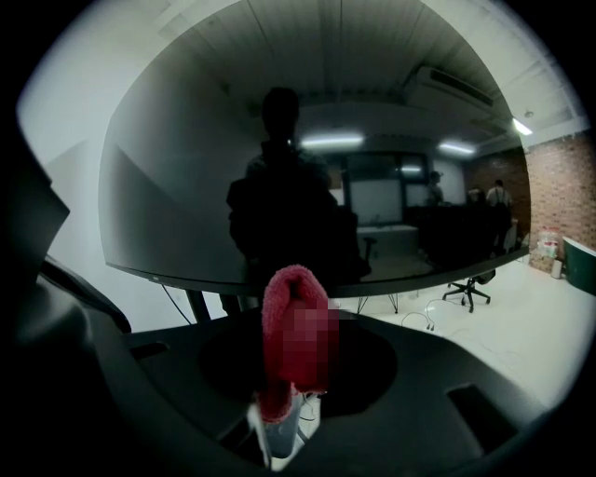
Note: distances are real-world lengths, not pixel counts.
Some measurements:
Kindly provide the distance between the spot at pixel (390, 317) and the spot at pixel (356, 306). 0.39 m.
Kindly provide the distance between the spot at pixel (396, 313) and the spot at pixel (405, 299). 0.26 m.
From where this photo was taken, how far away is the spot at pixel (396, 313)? 1.20 m.
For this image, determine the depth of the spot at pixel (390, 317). 1.17 m.
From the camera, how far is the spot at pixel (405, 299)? 1.32 m.
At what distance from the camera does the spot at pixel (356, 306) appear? 1.30 m.
